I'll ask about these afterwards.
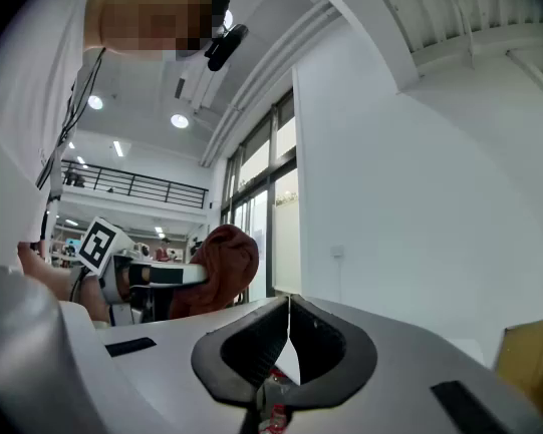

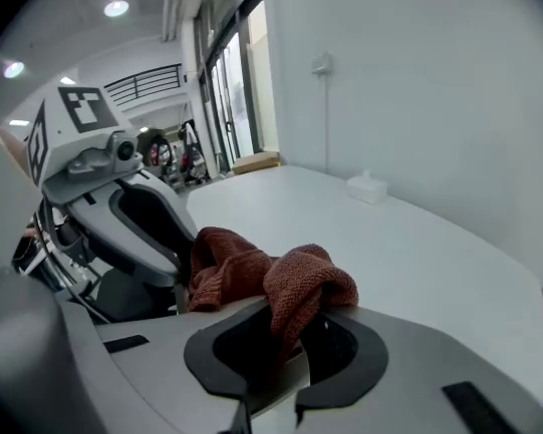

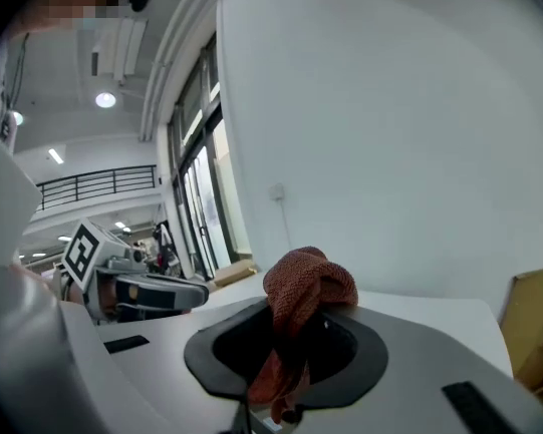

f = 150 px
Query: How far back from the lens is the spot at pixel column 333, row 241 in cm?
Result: 65 centimetres
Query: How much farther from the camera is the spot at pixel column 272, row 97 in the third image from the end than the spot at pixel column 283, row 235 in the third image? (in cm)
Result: 226 centimetres
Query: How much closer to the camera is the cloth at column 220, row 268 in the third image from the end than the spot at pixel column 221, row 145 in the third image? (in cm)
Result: 170 centimetres
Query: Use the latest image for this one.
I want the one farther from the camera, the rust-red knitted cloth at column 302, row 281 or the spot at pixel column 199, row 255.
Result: The spot at pixel column 199, row 255
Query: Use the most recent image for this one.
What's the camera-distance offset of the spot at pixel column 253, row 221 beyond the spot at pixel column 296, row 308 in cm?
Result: 97 centimetres
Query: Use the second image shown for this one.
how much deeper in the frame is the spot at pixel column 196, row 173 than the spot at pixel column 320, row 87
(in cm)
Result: 293 centimetres
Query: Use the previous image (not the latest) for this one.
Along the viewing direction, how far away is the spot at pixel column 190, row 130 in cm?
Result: 314 centimetres
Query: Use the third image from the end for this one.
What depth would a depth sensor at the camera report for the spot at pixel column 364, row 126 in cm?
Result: 99 centimetres
